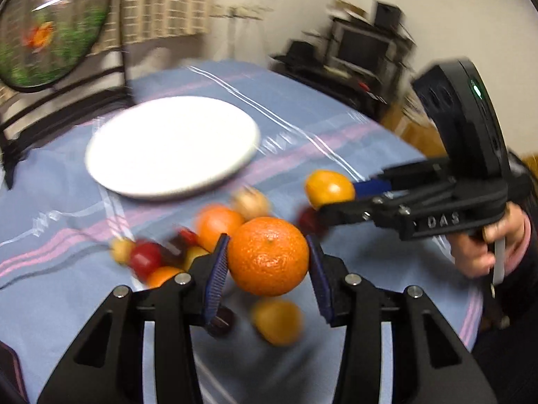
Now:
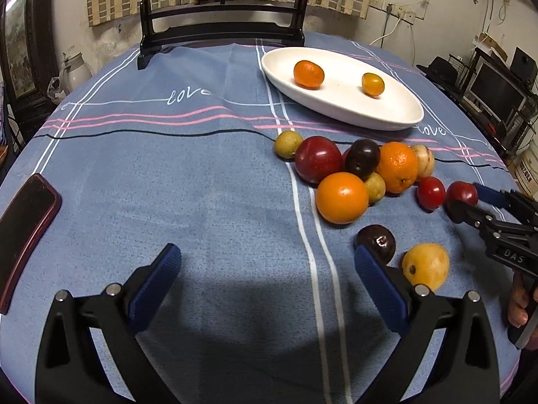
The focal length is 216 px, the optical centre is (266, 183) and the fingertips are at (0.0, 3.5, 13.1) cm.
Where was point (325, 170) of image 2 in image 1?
[149, 272]
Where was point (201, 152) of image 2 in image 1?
[68, 282]
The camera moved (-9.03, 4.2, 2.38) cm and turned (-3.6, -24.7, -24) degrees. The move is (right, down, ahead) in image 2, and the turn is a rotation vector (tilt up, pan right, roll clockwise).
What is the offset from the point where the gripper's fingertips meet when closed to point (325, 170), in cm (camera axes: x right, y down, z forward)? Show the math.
Same point in image 1: (149, 272)
Lens distortion: too large to triangulate
Depth ≈ 15.5 cm
Right of the camera = (x - centre x) · depth / focal length = (325 - 266) · 15.5 / 216 = 4.2 cm
Down from the camera = (y - centre y) · depth / focal length = (170 - 183) · 15.5 / 216 = -0.9 cm
Offset = (right, down, depth) - fingertips = (4.2, -0.9, 15.5) - (0.0, 3.5, 13.1) = (4.2, -4.4, 2.4) cm
Between the fingers? no
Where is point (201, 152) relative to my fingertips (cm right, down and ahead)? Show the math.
Same point in image 1: (68, 282)
Lens distortion: too large to triangulate
Depth ≈ 18.7 cm
Right of the camera ≈ -5.9 cm
Down from the camera ≈ -2.9 cm
Offset = (right, down, depth) - fingertips = (-5.9, -2.9, 18.7) - (0.0, 3.5, 13.1) = (-5.9, -6.4, 5.6) cm
Between the fingers? no
